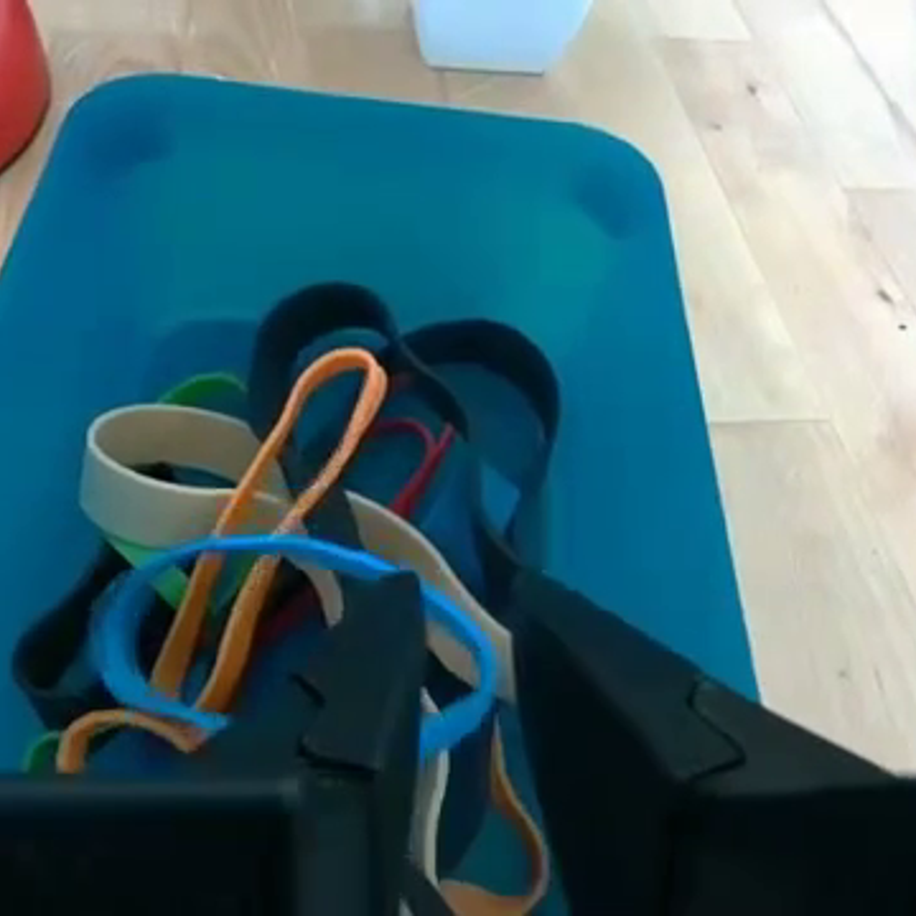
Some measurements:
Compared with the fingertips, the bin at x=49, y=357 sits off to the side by 7.7 cm to the left.
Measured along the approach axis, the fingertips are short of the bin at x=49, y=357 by 6.4 cm.
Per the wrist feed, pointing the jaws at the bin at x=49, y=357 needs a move up.
